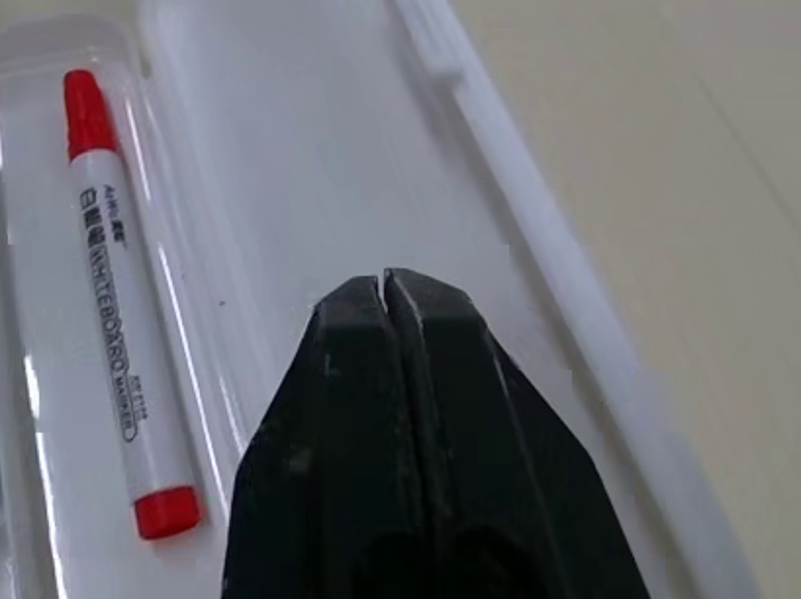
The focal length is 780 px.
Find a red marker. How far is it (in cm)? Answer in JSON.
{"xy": [153, 453], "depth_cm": 16.5}
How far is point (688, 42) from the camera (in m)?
0.264
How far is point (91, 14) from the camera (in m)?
0.234
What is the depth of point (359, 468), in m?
0.063
